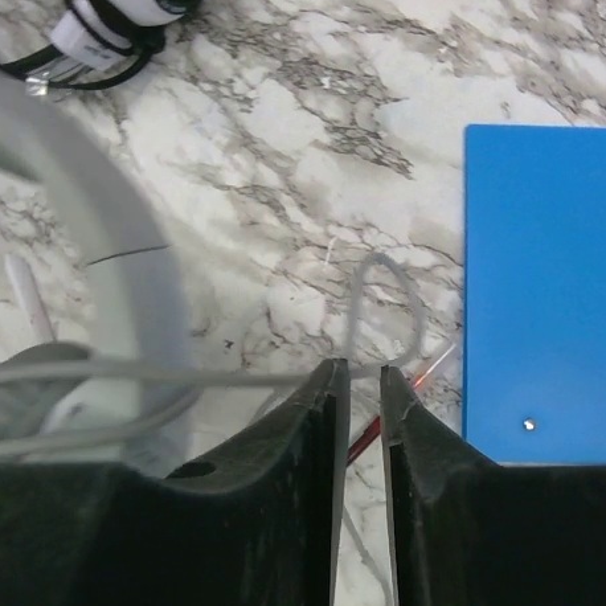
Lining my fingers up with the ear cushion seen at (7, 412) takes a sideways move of 8.8cm to the left.
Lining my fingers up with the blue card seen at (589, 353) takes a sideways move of 14.5cm to the right.
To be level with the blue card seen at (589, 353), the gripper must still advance 11.4cm.
